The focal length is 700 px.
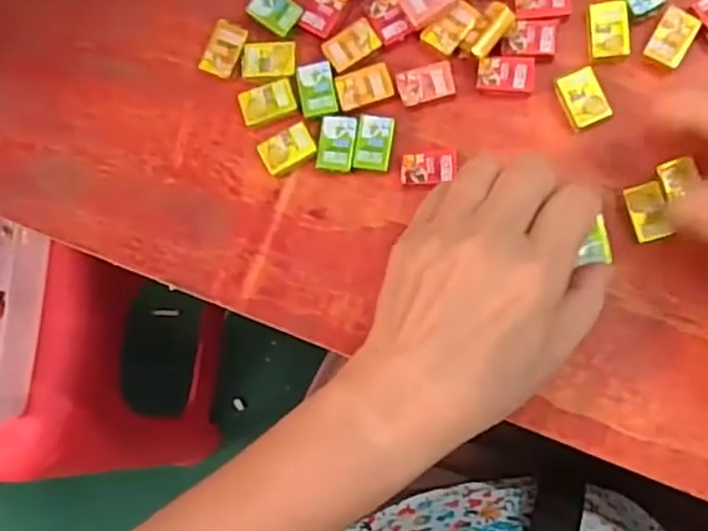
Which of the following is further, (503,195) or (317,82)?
(317,82)

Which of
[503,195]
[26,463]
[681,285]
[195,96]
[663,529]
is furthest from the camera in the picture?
[26,463]

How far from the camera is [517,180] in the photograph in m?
0.279

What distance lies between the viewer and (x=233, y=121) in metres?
0.347

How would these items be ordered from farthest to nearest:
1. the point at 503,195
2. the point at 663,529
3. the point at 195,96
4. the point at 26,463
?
the point at 26,463 > the point at 663,529 > the point at 195,96 > the point at 503,195

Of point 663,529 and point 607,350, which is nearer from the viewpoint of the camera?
point 607,350

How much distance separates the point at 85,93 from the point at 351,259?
0.158 metres

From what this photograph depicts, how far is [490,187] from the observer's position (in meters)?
0.278

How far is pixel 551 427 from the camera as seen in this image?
0.314 meters

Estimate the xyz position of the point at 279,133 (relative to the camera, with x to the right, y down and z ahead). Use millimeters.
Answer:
(-35, -63, 338)

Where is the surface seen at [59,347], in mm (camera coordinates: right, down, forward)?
(-275, 77, 662)

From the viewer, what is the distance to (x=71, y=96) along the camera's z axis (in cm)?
36.0

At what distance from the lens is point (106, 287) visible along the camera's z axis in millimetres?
700

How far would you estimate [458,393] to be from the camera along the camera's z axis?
262mm

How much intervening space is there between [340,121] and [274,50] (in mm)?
48

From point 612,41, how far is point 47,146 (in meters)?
0.277

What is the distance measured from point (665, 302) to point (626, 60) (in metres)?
0.113

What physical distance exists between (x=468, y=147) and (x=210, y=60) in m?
0.131

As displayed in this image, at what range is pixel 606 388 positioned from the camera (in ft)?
1.027

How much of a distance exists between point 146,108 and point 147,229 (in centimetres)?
6.0

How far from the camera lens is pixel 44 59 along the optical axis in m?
0.367

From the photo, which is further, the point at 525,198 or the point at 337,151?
the point at 337,151

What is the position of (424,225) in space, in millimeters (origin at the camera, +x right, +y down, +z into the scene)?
(29, -16, 286)
